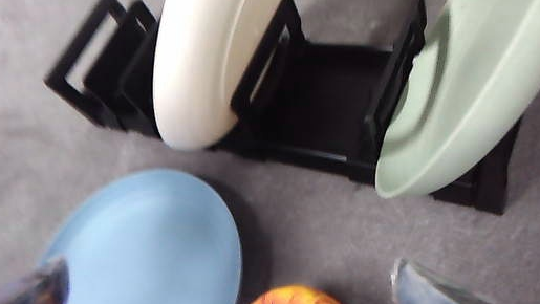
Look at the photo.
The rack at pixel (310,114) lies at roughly 0.395 metres from the camera.
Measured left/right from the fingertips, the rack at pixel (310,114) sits 0.064 metres right.
